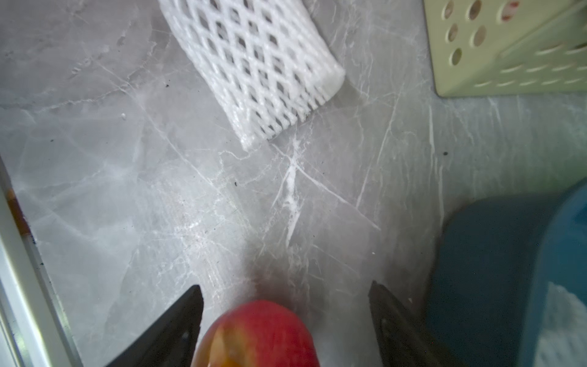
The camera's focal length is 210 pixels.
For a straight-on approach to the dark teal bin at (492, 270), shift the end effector 87 millimetres right and 16 millimetres up.
